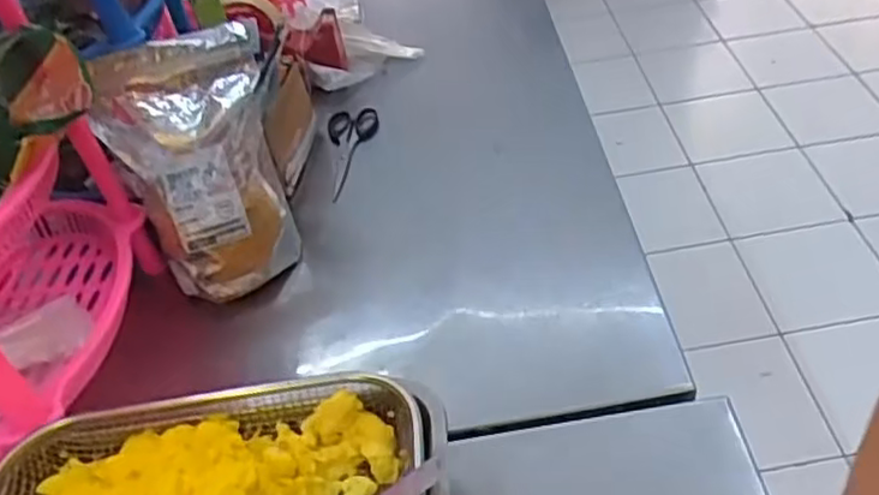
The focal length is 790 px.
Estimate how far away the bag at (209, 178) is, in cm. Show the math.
Edge pixels: (168, 39), (234, 300)
Physical span parallel to the image plane: about 24.2 cm
Span in the image = sqrt((234 - 168)^2 + (300 - 39)^2) = 269 px
Distance from the camera = focal length * physical span / span in the image = 790 * 24.2 / 269 = 71.1 cm
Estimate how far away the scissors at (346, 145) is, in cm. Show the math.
Edge pixels: (330, 116), (337, 201)
Physical span parallel to the image plane: about 9.8 cm
Span in the image = sqrt((337 - 330)^2 + (201 - 116)^2) = 85 px
Distance from the camera = focal length * physical span / span in the image = 790 * 9.8 / 85 = 91.1 cm
